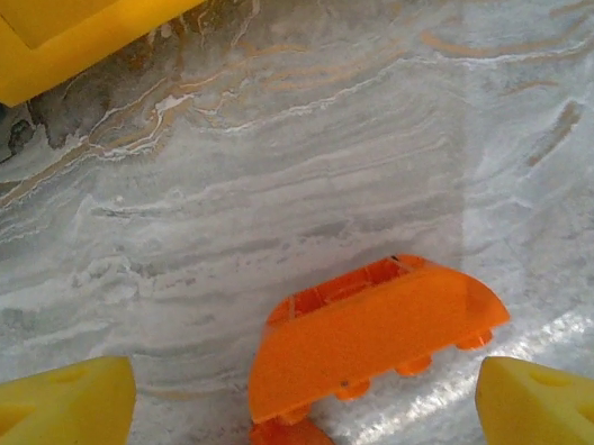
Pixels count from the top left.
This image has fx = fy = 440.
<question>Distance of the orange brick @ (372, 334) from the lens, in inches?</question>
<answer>~4.0in</answer>
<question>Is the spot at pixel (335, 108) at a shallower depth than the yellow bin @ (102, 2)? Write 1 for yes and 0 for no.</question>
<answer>0</answer>
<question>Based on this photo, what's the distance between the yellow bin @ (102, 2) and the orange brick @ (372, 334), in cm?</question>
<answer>~9.4cm</answer>
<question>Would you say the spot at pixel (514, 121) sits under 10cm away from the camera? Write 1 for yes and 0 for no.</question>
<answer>0</answer>
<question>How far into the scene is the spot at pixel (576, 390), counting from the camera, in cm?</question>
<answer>~7.3cm</answer>
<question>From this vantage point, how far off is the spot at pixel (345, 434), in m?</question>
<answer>~0.133m</answer>
